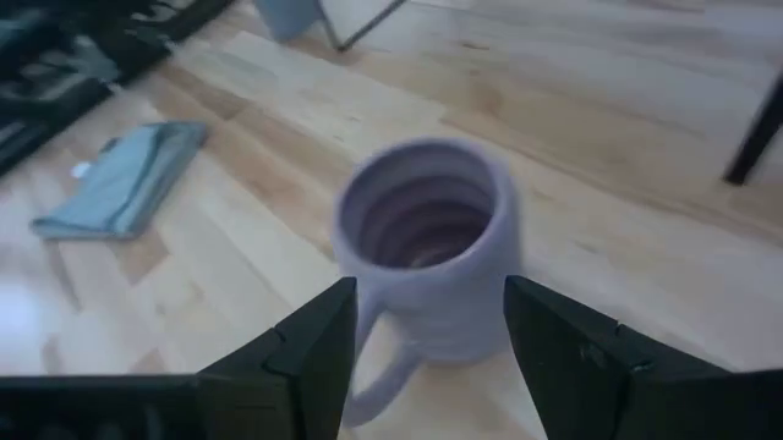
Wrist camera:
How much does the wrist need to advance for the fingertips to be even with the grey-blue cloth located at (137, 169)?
12.6 inches
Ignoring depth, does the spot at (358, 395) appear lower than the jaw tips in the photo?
yes
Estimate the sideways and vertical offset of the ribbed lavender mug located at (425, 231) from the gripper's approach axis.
0.3 inches to the right and 1.2 inches down
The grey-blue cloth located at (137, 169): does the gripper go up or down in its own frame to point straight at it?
down
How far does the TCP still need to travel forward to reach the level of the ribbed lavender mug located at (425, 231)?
4.6 inches
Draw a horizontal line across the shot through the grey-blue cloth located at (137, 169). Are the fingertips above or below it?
below
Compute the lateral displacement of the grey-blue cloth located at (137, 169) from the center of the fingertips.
11.2 inches to the left
